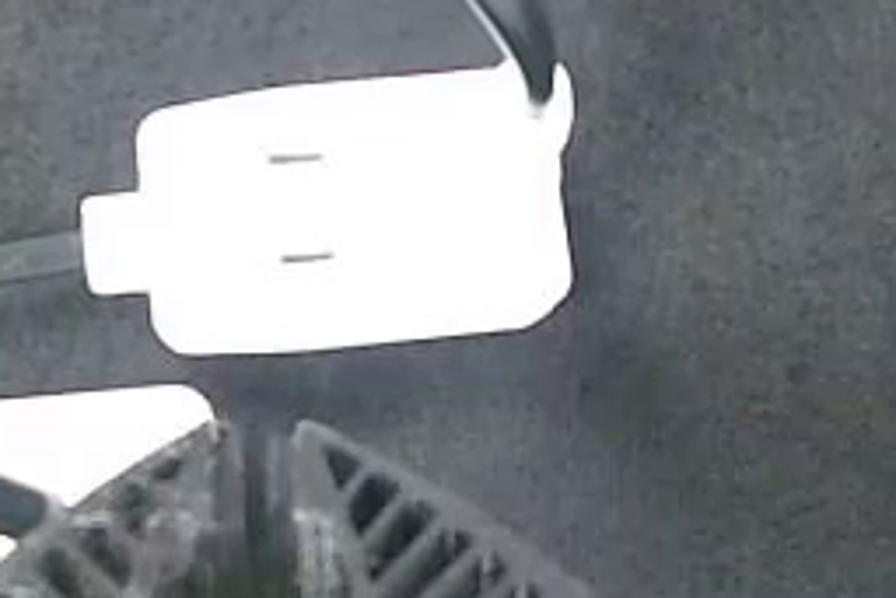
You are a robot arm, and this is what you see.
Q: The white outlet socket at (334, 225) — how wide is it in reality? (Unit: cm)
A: I'd put it at 3.0 cm.
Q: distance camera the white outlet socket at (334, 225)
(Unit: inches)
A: Maybe 7.0 in.
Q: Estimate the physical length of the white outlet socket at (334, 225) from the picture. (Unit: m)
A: It's 0.056 m long.
